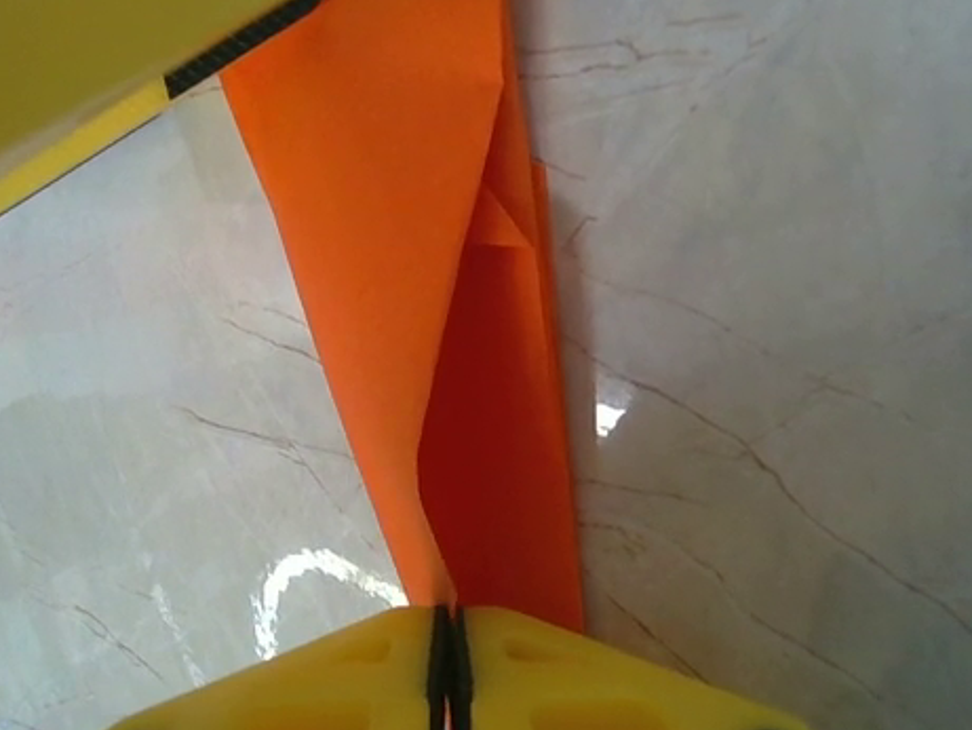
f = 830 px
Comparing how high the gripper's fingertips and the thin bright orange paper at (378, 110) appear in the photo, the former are lower.
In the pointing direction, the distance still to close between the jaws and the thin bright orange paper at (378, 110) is 2 centimetres.
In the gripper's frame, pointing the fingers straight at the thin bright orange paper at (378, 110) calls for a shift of 1 centimetre left and 6 centimetres up.
